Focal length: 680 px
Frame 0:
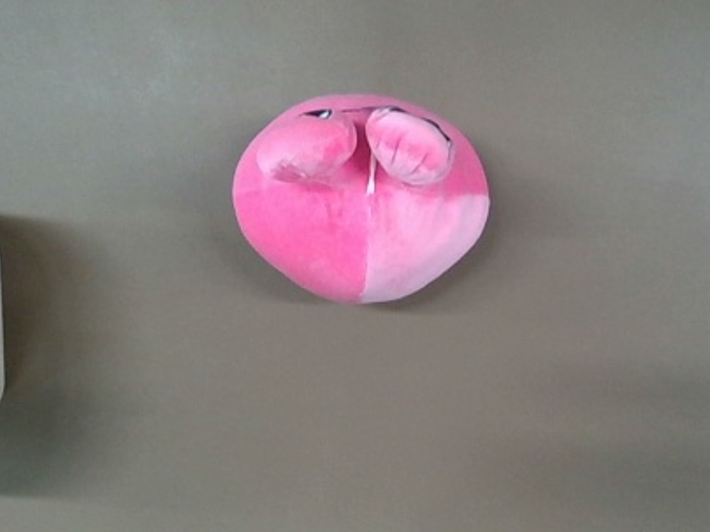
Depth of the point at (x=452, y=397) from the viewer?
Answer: 59.7 centimeters
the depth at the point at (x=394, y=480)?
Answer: 61.1 centimeters
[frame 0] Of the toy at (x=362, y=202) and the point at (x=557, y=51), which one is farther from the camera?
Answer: the point at (x=557, y=51)
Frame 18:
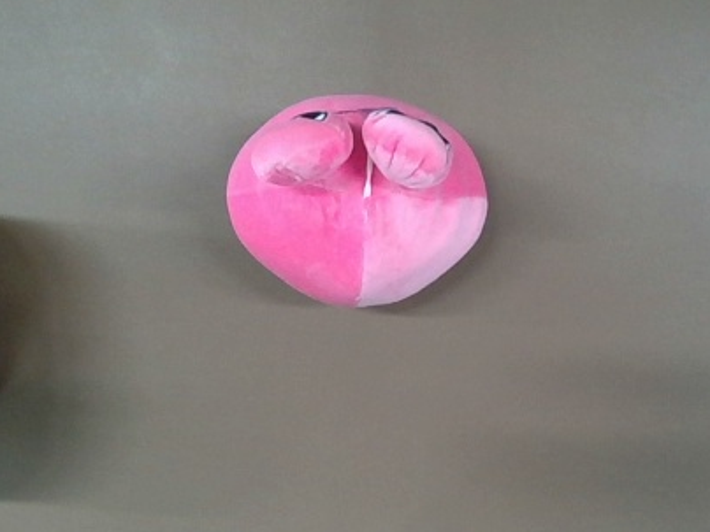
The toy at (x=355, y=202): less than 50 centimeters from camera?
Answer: yes
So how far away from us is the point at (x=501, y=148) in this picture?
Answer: 55.9 centimeters
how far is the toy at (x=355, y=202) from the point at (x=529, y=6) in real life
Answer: 24.4 centimeters
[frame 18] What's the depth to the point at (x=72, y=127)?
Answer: 58.9 centimeters
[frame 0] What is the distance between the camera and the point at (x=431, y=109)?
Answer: 56.8 centimeters
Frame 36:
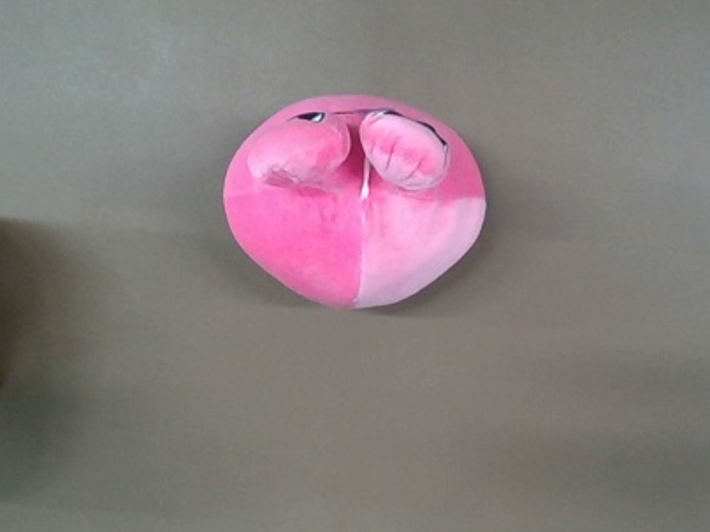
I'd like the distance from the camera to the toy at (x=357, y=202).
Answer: 42.8 centimeters
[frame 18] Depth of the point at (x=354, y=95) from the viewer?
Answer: 56.4 centimeters
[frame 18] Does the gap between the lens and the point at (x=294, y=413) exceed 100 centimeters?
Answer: no
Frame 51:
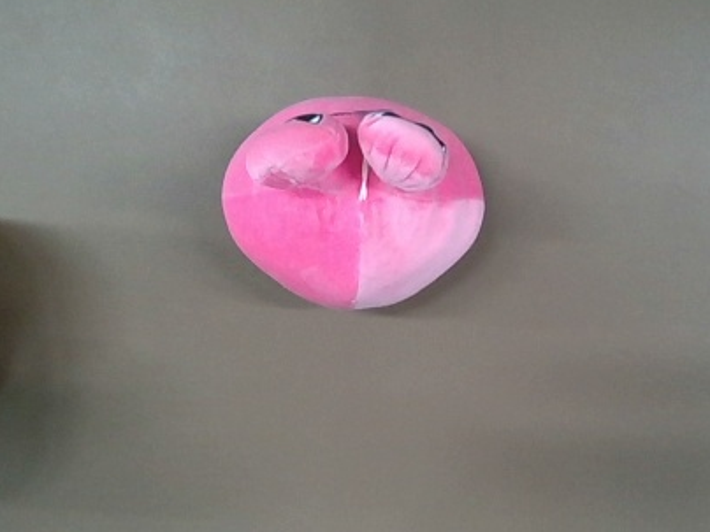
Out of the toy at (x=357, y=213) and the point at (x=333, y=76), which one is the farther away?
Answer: the point at (x=333, y=76)
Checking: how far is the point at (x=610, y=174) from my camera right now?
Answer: 55.1 centimeters
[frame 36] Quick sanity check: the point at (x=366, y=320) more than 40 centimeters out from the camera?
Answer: yes
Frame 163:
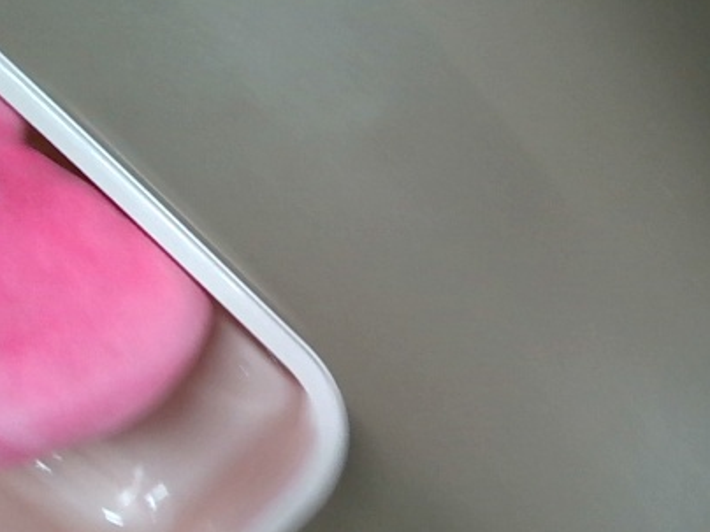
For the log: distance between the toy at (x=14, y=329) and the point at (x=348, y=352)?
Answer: 21.4 centimeters
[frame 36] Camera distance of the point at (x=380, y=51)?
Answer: 55.6 centimeters
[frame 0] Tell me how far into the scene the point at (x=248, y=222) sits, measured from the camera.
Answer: 49.8 centimeters
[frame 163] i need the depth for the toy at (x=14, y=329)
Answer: 34.0 centimeters
